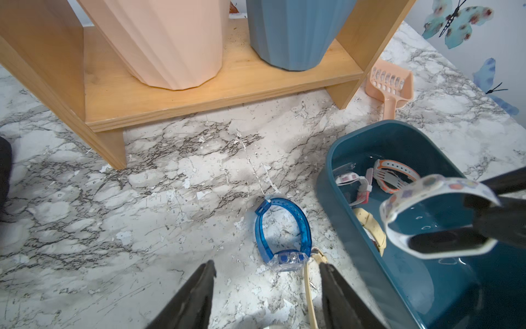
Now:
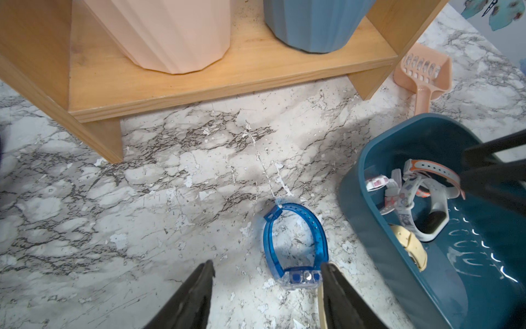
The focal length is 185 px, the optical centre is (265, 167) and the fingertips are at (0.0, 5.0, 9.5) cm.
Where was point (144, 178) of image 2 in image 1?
[146, 182]
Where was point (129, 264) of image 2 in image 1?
[134, 258]
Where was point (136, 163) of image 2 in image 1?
[138, 168]
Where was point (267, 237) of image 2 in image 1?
[258, 229]
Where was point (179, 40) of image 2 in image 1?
[180, 62]
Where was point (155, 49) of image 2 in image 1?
[160, 70]
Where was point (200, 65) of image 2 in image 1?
[197, 82]
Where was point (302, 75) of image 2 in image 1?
[285, 89]
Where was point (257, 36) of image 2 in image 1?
[245, 57]
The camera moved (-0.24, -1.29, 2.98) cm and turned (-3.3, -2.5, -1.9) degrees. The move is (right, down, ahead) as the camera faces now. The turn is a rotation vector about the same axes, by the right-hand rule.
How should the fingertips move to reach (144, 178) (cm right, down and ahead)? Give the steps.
Match in image 1: (146, 182)
Lens distortion: small
Without the rotation = (146, 182) rotated by (3.3, 2.5, 1.9) degrees = (157, 167)
Parallax in x = 157 − 144 = 13 px
Pixels from centre = 157 − 265 = -108 px
Depth = (focal length × move right − pixels from centre × move ahead) / parallax = (185 × (-0.24) − (-108) × 2.98) / 13 = (-44.4 − (-321.84)) / 13 = 277.44 / 13 = 21.3 cm
Right of the camera = (x − centre x) × depth / focal length = (144 − 265) × 21.3 / 185 = -13.9 cm
Down from the camera = (y − centre y) × depth / focal length = (178 − 167) × 21.3 / 185 = 1.3 cm
From the fingertips = (right, down, depth) − fingertips = (-13.9, 1.3, 21.3) − (0.0, 5.0, 9.5) = (-13.9, -3.7, 11.8) cm
Between the fingers? no
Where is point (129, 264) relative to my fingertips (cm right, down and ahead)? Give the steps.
Match in image 1: (134, 258)
Lens distortion: small
Without the rotation = (134, 258) rotated by (3.3, 2.5, 1.9) degrees = (146, 239)
Parallax in y = 239 − 264 = -25 px
Pixels from centre = 239 − 167 = 72 px
Depth = (focal length × move down − pixels from centre × move ahead) / parallax = (185 × (-1.29) − 72 × 2.98) / (-25) = (-238.65 − 214.56) / (-25) = -453.21 / (-25) = 18.1 cm
Right of the camera ≈ -13.4 cm
Down from the camera ≈ 9.0 cm
From the fingertips = (right, down, depth) − fingertips = (-13.4, 9.0, 18.1) − (0.0, 5.0, 9.5) = (-13.4, 4.0, 8.6) cm
Between the fingers? no
